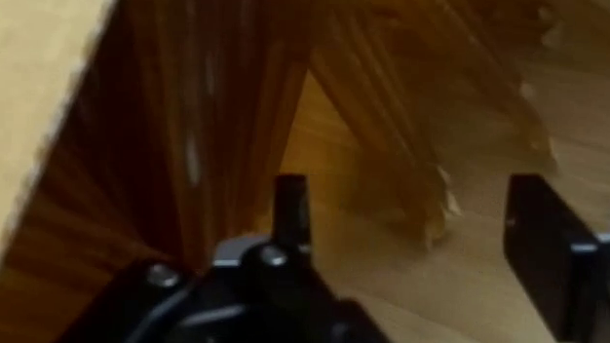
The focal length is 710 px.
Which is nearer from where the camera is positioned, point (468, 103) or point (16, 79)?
point (16, 79)

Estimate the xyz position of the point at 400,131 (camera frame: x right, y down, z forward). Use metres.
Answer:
(0.025, -0.011, 0.188)

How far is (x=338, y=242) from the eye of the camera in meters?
0.22

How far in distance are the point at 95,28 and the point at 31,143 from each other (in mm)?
16

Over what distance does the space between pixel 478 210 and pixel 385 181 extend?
0.03m

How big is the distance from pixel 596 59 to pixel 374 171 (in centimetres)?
7.2

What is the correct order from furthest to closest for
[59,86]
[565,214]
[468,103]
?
1. [468,103]
2. [565,214]
3. [59,86]

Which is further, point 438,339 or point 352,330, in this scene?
point 438,339

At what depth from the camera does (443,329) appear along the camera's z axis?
21.0 cm

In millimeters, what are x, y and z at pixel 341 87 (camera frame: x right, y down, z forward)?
(9, -21, 172)

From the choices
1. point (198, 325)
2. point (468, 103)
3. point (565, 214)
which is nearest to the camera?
point (198, 325)

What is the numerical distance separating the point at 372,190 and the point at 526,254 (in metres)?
0.07

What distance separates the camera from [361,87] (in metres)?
0.17

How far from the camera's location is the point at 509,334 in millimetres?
205

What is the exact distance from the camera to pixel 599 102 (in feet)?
0.69

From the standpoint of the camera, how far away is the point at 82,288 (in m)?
0.14

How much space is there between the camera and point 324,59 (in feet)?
0.54

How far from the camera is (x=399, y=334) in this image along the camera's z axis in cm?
21.2

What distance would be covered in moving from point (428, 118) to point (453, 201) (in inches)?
0.99

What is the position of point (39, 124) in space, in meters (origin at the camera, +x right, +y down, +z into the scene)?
(-0.032, -0.006, 0.086)

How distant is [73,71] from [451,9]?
0.12 m

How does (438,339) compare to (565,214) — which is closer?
(565,214)

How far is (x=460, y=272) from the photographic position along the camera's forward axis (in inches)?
8.33
